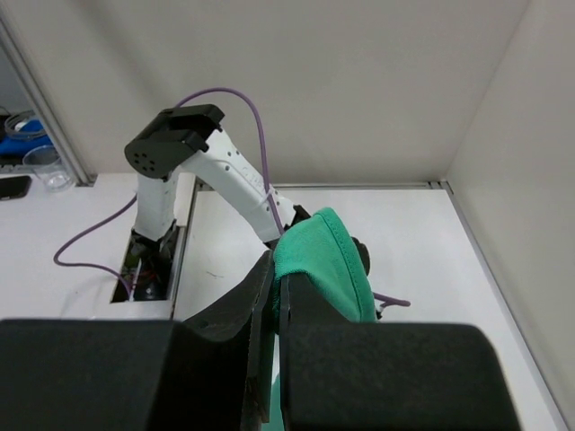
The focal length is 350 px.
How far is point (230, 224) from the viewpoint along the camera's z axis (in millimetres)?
889

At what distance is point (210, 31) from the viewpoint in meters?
0.709

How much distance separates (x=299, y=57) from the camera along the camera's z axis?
762 millimetres

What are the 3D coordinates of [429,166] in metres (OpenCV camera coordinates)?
(0.390, -0.136, 1.029)

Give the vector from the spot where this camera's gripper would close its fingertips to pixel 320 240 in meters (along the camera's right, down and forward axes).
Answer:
(0.015, -0.009, -0.014)

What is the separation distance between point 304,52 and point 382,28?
168mm

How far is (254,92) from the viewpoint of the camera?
2.687ft

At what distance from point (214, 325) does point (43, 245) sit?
94.7 cm

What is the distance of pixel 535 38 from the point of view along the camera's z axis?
68.8 cm

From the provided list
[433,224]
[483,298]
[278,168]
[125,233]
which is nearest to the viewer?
[483,298]

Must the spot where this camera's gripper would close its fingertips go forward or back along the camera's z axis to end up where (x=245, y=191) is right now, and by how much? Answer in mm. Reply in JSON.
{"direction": "forward", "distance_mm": 352}

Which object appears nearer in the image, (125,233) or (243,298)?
(243,298)

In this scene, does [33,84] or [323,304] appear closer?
[323,304]

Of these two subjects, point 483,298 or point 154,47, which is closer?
point 154,47

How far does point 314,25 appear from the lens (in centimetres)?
71.3

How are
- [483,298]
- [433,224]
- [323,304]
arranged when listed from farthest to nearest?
[433,224] → [483,298] → [323,304]

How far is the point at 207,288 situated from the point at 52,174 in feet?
1.893

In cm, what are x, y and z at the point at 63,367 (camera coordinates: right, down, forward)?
(-2.1, 1.4, 3.1)

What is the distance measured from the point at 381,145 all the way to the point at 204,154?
0.619 meters

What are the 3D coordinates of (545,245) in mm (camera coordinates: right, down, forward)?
(486, 63, 677)

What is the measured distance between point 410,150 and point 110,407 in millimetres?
1025

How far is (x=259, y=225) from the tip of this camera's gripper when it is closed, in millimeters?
395

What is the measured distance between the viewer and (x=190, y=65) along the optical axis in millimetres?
761

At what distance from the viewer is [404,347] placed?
32mm

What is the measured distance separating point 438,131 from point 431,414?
1007 millimetres

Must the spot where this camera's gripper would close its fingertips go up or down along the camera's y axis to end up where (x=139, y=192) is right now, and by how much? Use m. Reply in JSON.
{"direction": "up", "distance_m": 0.053}

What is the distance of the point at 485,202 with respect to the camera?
2.847 ft
